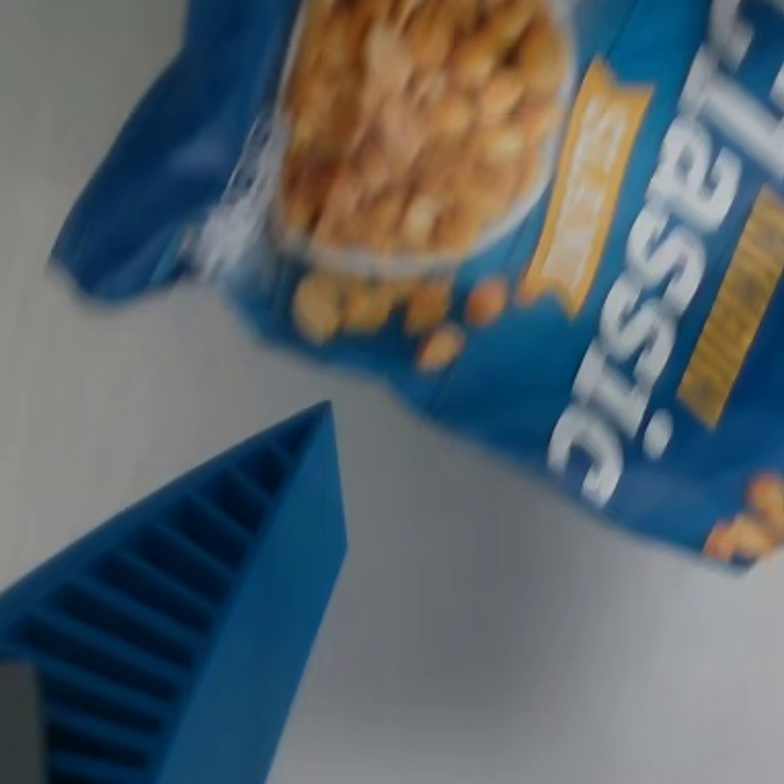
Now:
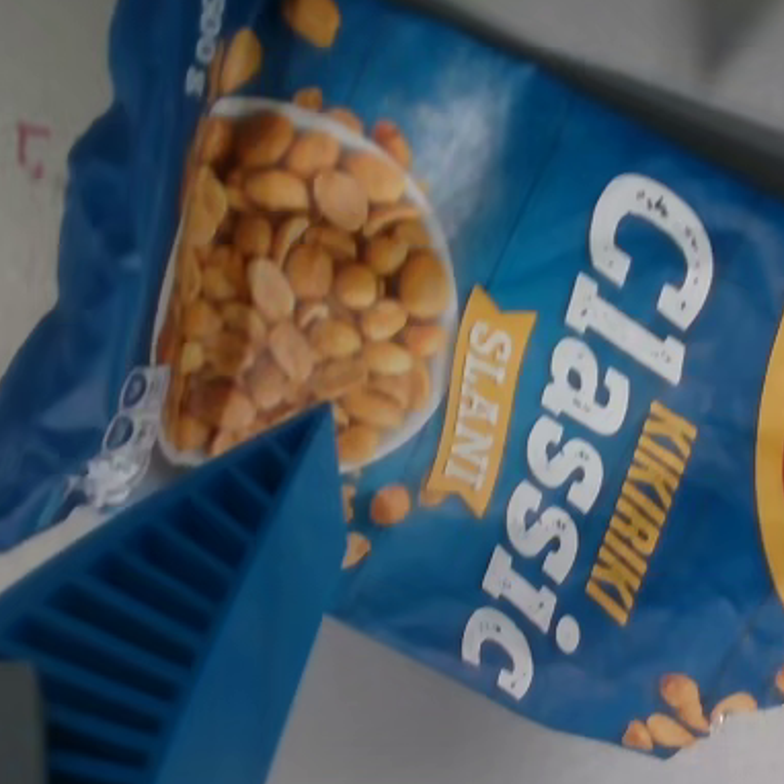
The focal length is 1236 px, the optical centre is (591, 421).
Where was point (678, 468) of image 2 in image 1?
[780, 262]
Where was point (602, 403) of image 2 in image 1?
[710, 189]
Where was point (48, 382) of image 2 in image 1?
[173, 121]
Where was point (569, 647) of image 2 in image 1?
[656, 451]
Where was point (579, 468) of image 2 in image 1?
[680, 261]
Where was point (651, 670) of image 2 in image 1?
[740, 471]
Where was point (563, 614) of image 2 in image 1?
[652, 417]
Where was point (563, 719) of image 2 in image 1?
[645, 524]
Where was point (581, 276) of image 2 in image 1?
[701, 50]
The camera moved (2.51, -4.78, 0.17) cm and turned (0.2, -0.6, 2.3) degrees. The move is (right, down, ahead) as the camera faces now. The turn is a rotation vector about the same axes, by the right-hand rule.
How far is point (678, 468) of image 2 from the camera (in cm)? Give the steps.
In image 1: (780, 262)
Lens distortion: small
Corrected for the turn = (780, 262) rotated by (-0.2, 0.6, -2.3) degrees = (787, 258)
Shift in y = 258 − 468 = -210 px
Pixels from centre = 258 − 421 = -163 px
Depth = (focal length × move down − pixels from centre × move ahead) / shift = (1236 × (-4.78) − (-163) × 0.17) / (-210) = (-5908.08 − (-27.71)) / (-210) = -5880.37 / (-210) = 28.0 cm
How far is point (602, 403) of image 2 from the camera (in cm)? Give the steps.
In image 1: (710, 189)
Lens distortion: small
Corrected for the turn = (710, 189) rotated by (-0.2, 0.6, -2.3) degrees = (714, 188)
Shift in y = 188 − 403 = -215 px
Pixels from centre = 188 − 421 = -233 px
Depth = (focal length × move down − pixels from centre × move ahead) / shift = (1236 × (-4.78) − (-233) × 0.17) / (-215) = (-5908.08 − (-39.61)) / (-215) = -5868.47 / (-215) = 27.3 cm
